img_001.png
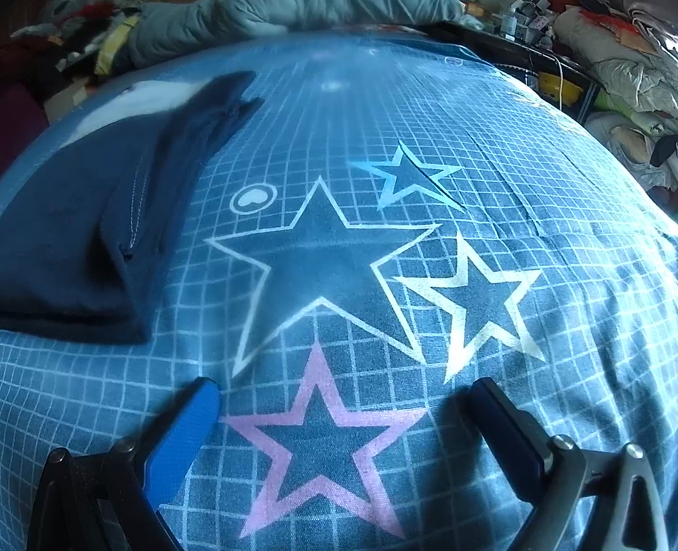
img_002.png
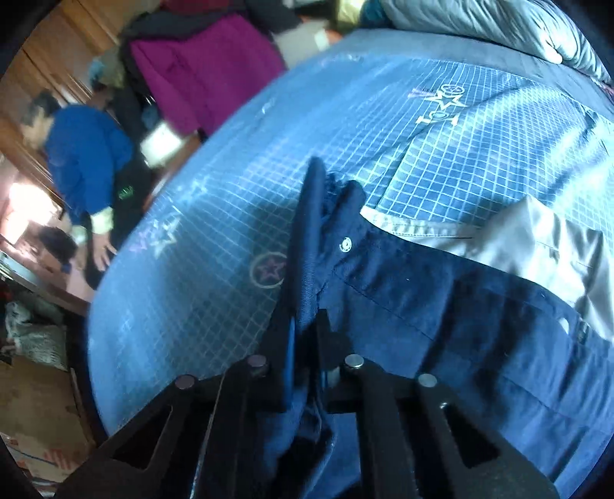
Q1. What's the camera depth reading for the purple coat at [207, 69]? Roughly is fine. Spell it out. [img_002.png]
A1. five hundred twelve millimetres

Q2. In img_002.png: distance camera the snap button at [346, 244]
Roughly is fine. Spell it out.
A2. one hundred fifty millimetres

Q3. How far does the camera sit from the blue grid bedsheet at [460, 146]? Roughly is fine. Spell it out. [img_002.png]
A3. one hundred sixty-three millimetres

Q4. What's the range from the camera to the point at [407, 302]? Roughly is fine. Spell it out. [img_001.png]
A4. one hundred twenty-six millimetres

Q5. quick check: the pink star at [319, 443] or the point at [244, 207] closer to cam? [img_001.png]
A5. the pink star at [319, 443]

